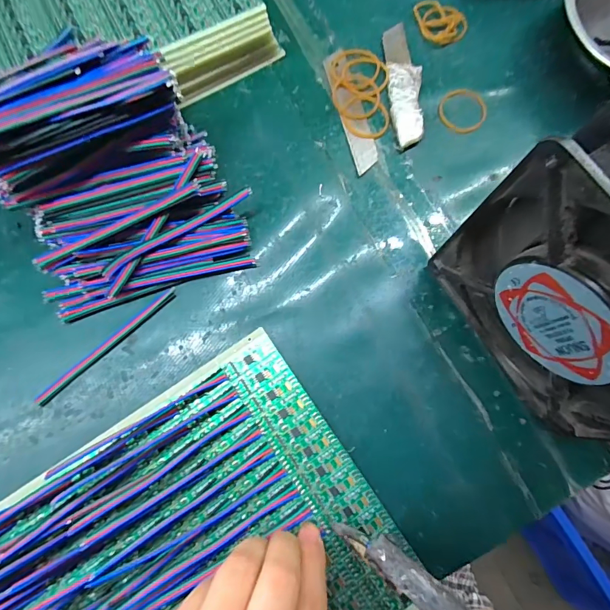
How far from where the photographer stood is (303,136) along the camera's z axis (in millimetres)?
258

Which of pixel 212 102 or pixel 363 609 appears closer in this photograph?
pixel 363 609

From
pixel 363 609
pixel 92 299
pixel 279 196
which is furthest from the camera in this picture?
pixel 279 196

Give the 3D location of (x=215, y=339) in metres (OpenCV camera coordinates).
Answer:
(-0.053, 0.021, 0.227)

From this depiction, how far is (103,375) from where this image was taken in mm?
222

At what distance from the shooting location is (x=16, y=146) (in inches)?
7.24

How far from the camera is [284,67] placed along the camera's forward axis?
0.271 metres

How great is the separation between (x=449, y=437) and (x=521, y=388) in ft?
0.166

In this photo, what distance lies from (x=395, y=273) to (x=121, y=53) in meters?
0.194

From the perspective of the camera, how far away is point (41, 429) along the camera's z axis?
0.710ft

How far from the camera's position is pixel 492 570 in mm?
867

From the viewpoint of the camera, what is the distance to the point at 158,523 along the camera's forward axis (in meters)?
0.202

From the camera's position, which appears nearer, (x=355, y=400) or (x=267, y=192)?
(x=355, y=400)

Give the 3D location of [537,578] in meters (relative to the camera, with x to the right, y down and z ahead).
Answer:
(0.511, 0.600, 0.847)

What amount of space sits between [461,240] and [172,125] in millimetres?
169

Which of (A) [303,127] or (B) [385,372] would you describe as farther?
(A) [303,127]

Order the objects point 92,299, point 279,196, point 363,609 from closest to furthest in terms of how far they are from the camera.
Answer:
point 363,609 → point 92,299 → point 279,196

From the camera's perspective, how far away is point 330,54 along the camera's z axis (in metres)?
0.275

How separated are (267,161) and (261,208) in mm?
34

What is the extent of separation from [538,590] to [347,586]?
37.22 inches

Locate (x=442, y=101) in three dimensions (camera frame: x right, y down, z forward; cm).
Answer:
(9.4, -14.0, 26.5)

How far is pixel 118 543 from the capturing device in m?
0.200

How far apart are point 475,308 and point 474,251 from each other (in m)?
0.036
